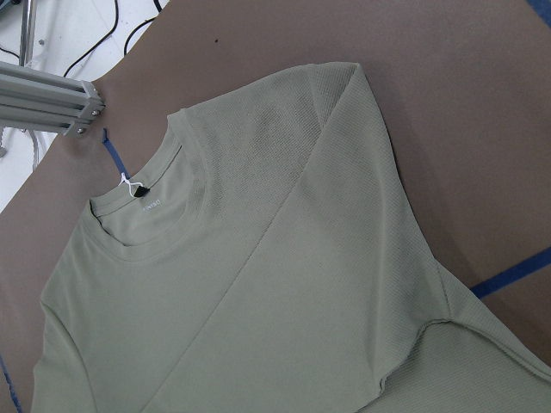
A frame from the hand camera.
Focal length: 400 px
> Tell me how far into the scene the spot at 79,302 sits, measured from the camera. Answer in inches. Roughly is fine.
20 inches
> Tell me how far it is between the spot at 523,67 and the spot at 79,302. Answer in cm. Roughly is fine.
54 centimeters
